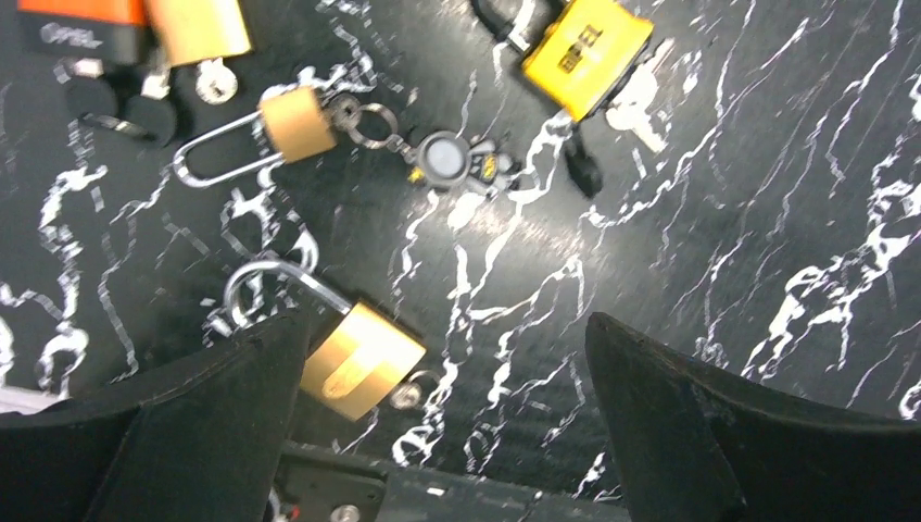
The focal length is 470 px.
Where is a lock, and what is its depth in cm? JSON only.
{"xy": [295, 122], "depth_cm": 21.7}
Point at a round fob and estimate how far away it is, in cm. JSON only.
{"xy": [445, 161], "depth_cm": 22.2}
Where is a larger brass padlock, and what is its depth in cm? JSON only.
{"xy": [364, 359], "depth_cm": 26.6}
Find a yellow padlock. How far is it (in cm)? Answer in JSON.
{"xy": [587, 54], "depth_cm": 19.9}
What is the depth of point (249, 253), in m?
0.254
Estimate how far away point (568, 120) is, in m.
0.237
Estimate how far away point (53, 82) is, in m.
0.214
